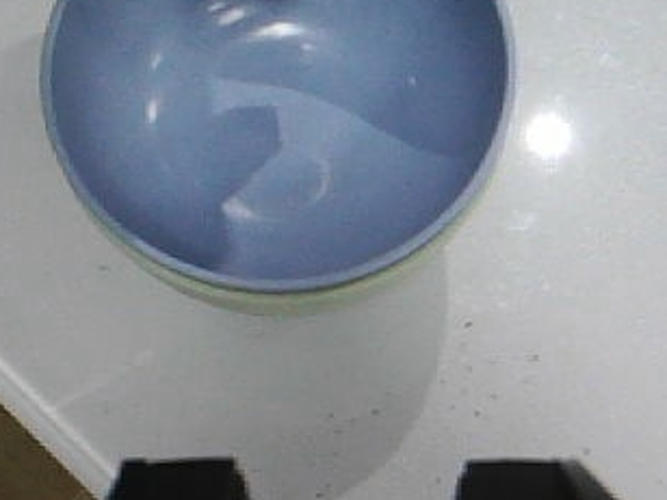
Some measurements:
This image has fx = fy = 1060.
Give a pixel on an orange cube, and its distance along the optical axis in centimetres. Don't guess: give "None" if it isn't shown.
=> None
please estimate depth for the blue bowl at (293, 85)
In centimetres, please. Just the number. Don't guess: give "None" if it isn't shown.
=> 36.1
Checking: how far is the spot at (137, 375) from my camera right now in centimetres? Just the number.
=> 34.1
How much distance lies between the spot at (650, 150) and the spot at (280, 208), point to point in centimetres? Just the number.
=> 13.4
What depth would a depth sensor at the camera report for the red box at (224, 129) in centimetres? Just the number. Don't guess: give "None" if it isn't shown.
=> None
